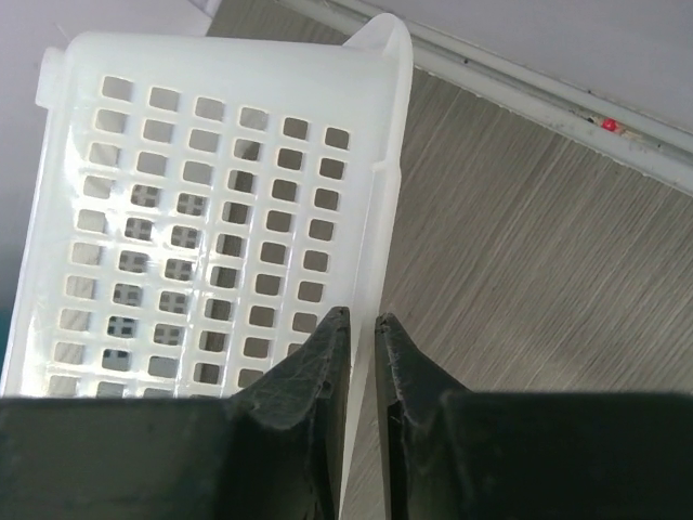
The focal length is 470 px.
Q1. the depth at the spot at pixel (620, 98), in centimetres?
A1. 31.2 cm

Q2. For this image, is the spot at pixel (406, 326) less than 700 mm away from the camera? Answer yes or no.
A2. yes

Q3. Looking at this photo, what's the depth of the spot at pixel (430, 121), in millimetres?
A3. 353 mm

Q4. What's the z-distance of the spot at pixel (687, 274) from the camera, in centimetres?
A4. 24.8 cm

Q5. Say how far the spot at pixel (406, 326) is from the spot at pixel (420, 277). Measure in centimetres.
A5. 3.8 cm

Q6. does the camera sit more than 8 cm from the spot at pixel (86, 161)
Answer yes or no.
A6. yes

